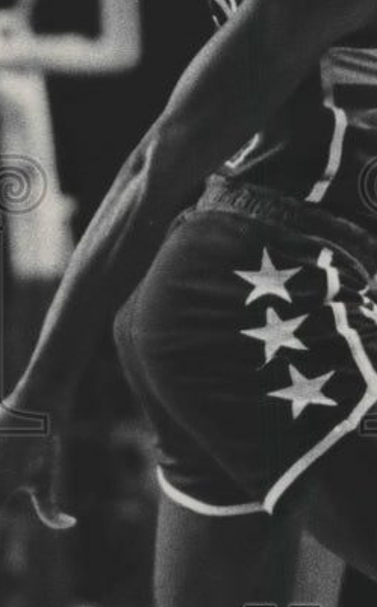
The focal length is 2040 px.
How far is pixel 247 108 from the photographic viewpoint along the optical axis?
12.1ft

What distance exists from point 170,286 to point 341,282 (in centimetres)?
32

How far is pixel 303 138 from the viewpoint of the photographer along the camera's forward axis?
12.1 feet

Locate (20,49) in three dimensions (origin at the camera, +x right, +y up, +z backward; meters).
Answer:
(-0.31, 0.48, -3.81)

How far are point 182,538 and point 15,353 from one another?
1.51 ft

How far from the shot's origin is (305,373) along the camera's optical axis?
3.71 metres

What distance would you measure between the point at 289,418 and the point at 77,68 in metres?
0.76

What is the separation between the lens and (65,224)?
3.81 m

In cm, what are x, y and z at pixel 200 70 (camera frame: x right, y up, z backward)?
(2, 43, -372)

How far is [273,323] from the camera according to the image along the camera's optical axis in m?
3.72

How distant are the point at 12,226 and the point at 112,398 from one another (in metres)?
0.37

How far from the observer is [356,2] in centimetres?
361

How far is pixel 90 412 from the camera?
380 centimetres

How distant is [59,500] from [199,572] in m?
0.29

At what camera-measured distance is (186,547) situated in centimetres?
378

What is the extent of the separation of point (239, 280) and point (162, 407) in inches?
11.0

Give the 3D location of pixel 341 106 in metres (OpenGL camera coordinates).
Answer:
(0.28, 0.36, -3.67)

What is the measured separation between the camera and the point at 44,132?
381 cm
